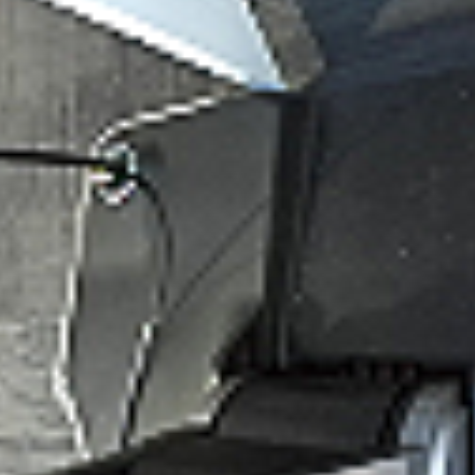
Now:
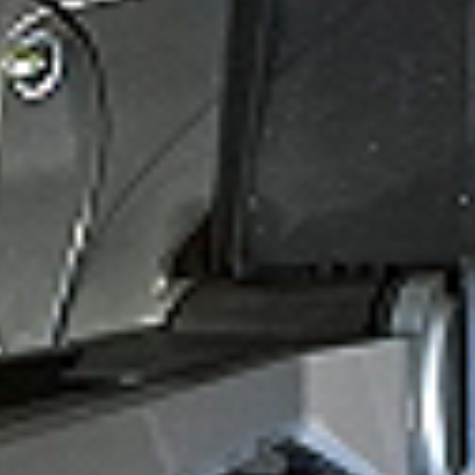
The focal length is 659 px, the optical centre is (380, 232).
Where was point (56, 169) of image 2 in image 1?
[130, 270]
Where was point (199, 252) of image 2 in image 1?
[249, 349]
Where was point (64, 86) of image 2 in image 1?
[138, 193]
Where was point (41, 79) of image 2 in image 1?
[120, 185]
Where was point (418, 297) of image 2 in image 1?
[427, 411]
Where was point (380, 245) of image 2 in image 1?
[410, 344]
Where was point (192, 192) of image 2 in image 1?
[245, 290]
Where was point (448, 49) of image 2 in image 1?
[472, 160]
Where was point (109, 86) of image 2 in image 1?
[176, 193]
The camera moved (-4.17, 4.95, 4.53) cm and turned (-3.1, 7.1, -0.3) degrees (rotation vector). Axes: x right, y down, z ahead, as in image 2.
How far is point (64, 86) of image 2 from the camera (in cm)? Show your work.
Same point in image 1: (138, 193)
Lens distortion: small
Corrected for the turn = (138, 193) rotated by (3.1, -7.1, 0.3) degrees = (39, 152)
Disparity in y = 152 − 86 = 66 px
Pixels from centre = 152 − 232 = -80 px
Depth = (focal length × move down − pixels from centre × move ahead) / disparity = (659 × 4.95 − (-80) × 4.53) / 66 = (3262.05 − (-362.4)) / 66 = 3624.45 / 66 = 54.9 cm
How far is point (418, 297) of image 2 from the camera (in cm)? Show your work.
Same point in image 1: (427, 411)
Lens distortion: small
Corrected for the turn = (427, 411) rotated by (3.1, -7.1, 0.3) degrees = (344, 373)
Disparity in y = 373 − 297 = 76 px
Pixels from centre = 373 − 232 = 141 px
Depth = (focal length × move down − pixels from centre × move ahead) / disparity = (659 × 4.95 − 141 × 4.53) / 76 = (3262.05 − 638.73) / 76 = 2623.32 / 76 = 34.5 cm
